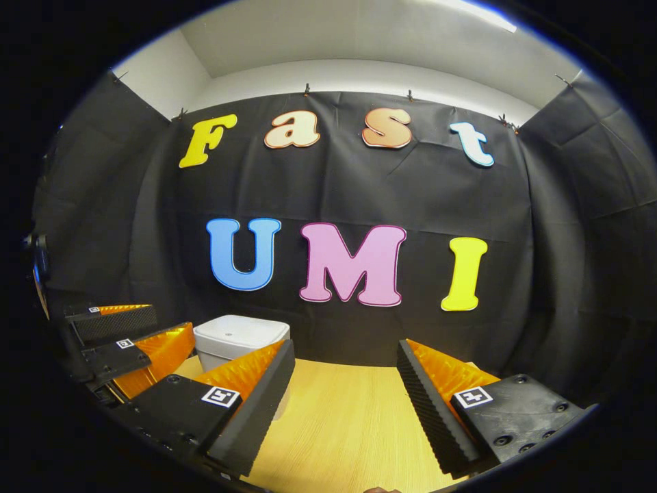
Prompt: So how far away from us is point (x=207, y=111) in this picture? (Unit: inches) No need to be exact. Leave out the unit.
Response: 36

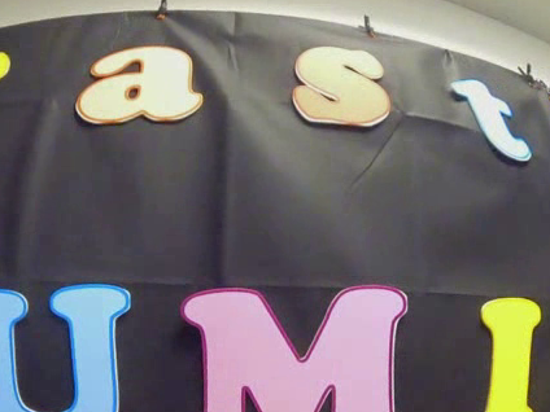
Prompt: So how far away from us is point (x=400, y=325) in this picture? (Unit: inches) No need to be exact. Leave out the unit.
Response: 25

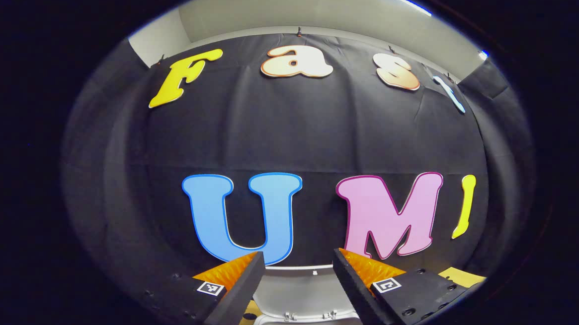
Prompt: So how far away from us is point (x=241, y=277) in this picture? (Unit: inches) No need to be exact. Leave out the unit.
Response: 3

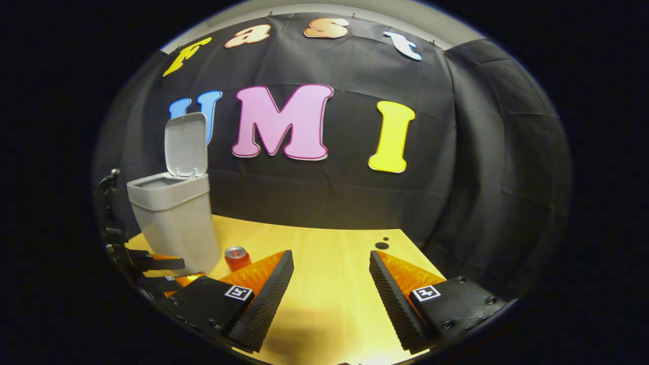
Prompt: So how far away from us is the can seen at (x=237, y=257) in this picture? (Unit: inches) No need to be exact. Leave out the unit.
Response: 11

